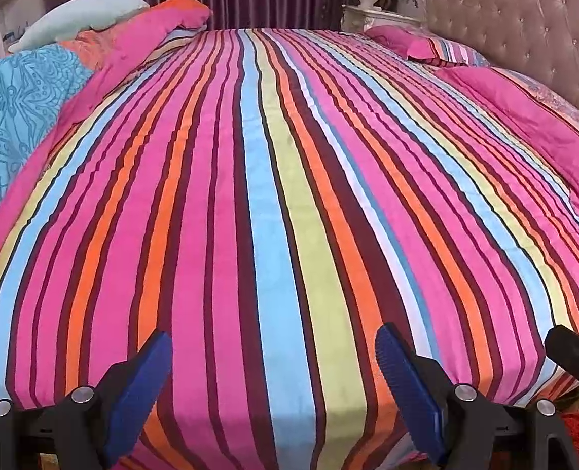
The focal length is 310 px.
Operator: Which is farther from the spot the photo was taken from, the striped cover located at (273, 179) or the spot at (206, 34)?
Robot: The spot at (206, 34).
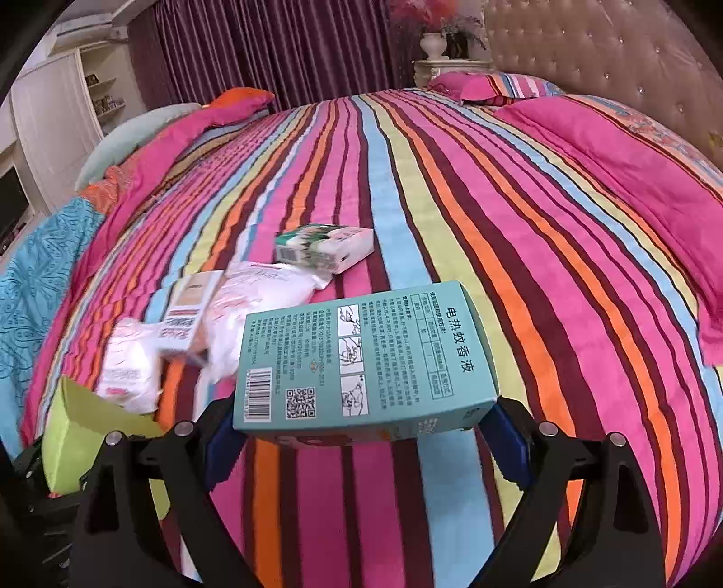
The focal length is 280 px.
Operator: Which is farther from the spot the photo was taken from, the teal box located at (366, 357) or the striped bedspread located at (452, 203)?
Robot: The striped bedspread.
